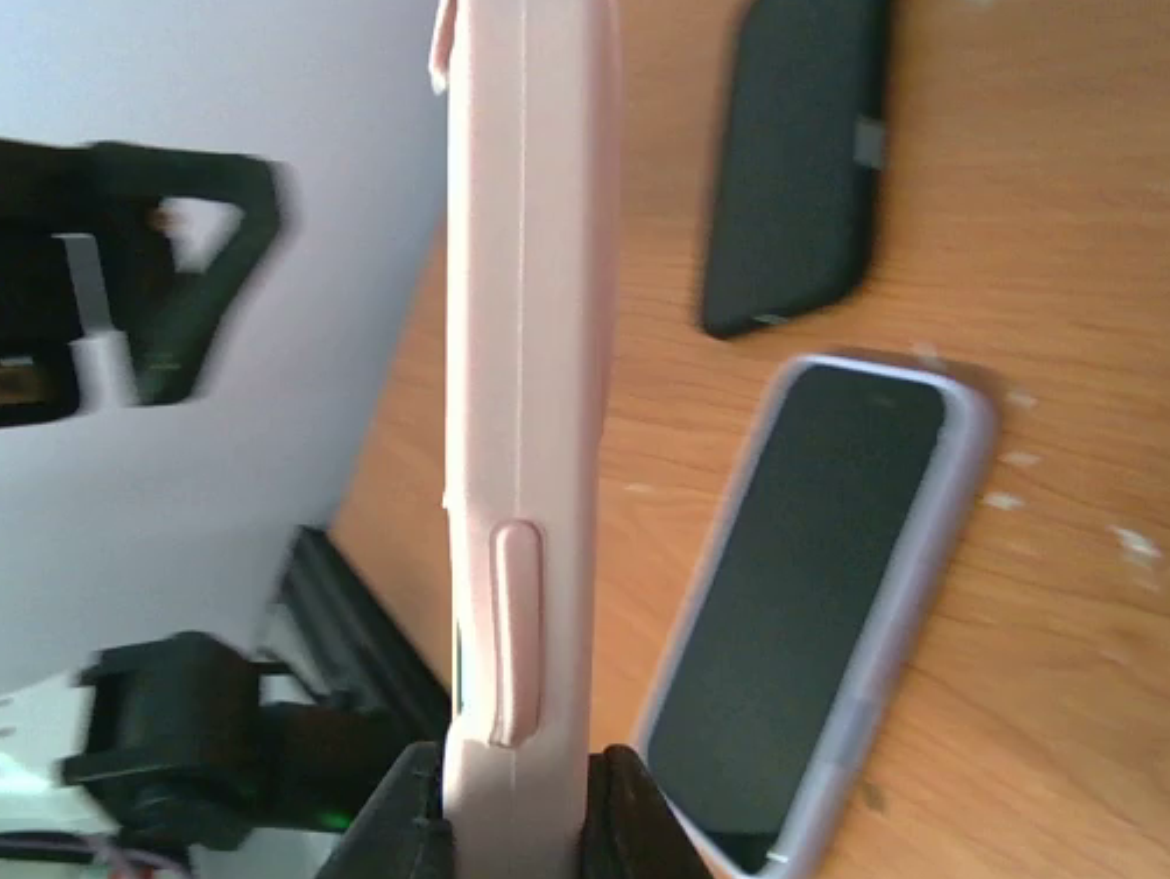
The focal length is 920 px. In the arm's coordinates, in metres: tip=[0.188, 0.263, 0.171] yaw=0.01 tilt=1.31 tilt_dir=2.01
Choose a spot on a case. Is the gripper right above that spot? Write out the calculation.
Case: at (525, 381)
Where the gripper would land: right of the picture
Gap right in the picture ≈ 0.037 m (measured in the arm's xy plane; from this camera angle, the point appears left of the landing spot)
Gap up in the picture ≈ 0.019 m
Picture right, in the arm's axes = (cos(yaw), sin(yaw)) = (cos(0.01), sin(0.01)) = (1.000, 0.010)
Picture up, in the arm's axes = (-sin(yaw), cos(yaw)) = (-0.010, 1.000)
Move = gap right × picture right + gap up × picture up = 0.037 × (1.000, 0.010) + 0.019 × (-0.010, 1.000) = (0.037, 0.019) m
Target = tip + move = (0.188, 0.263) + (0.037, 0.019) = (0.225, 0.282) m
Length of the move = √(0.037² + 0.019²) = 0.042 m
Lined up (within 0.02 m)? 0.042 ≥ 0.02, so no
